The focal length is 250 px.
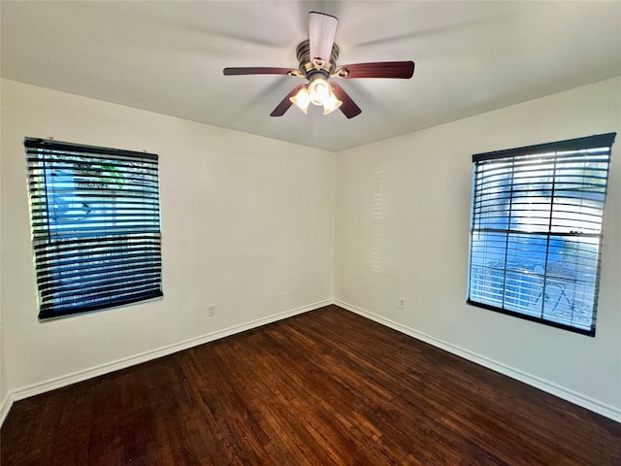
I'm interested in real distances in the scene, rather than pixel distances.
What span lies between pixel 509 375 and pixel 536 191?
1670 mm

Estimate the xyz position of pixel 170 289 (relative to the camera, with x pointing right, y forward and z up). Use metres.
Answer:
(-1.47, 2.62, -0.60)

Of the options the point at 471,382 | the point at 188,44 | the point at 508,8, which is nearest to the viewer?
the point at 508,8

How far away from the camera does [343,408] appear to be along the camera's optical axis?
75.2 inches

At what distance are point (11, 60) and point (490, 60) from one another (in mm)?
3115

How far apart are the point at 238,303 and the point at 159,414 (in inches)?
53.3

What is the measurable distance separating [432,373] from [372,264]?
1.48m

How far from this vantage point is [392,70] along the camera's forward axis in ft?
4.32

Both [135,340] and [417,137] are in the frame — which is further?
[417,137]

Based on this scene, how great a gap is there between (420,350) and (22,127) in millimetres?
4080

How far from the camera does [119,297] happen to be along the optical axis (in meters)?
2.36

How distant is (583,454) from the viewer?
1.56 meters

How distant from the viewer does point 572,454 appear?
1559mm

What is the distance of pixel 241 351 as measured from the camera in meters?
2.67

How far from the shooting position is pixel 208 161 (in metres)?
2.78

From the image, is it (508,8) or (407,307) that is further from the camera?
(407,307)

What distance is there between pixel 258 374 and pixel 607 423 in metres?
2.66

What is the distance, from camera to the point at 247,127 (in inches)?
112

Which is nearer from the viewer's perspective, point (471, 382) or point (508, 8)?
point (508, 8)

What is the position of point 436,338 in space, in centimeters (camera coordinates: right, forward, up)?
(143, 283, -119)

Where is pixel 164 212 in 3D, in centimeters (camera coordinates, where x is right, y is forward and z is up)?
(-149, 254, 21)

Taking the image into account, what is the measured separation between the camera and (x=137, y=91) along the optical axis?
203 centimetres

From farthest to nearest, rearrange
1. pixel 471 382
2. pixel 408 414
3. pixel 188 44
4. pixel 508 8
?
pixel 471 382, pixel 408 414, pixel 188 44, pixel 508 8
